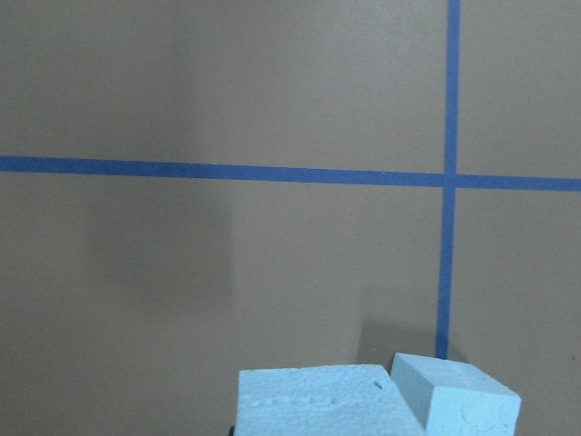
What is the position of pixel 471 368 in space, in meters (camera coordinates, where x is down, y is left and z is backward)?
(0.104, -0.126, -0.293)

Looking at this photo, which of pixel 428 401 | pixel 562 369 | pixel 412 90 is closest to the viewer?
pixel 428 401

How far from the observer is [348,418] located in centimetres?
13.6

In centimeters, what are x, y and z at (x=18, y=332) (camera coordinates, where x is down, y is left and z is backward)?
(7.3, 17.5, -27.0)

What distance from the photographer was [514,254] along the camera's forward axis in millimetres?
320

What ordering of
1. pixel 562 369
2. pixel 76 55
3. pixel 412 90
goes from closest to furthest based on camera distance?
pixel 76 55, pixel 412 90, pixel 562 369

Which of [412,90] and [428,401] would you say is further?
[412,90]

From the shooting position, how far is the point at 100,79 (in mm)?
273

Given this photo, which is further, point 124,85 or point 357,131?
point 357,131

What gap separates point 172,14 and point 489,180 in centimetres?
25.3

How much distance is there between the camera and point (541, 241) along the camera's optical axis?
32.2cm

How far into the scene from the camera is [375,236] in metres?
0.30

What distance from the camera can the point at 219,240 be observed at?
0.942ft

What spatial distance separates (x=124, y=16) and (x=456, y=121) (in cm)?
24.0

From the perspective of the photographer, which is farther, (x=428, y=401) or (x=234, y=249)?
(x=234, y=249)

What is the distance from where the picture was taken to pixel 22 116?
266mm

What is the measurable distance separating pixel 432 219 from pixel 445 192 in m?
0.02

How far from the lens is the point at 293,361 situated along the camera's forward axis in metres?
0.30

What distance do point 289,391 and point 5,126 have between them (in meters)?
0.24

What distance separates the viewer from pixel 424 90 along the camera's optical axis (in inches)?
12.01

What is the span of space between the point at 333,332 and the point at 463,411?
0.313 ft

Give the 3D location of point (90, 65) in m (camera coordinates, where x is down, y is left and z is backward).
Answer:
(-0.099, 0.129, -0.272)

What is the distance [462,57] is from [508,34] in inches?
1.64
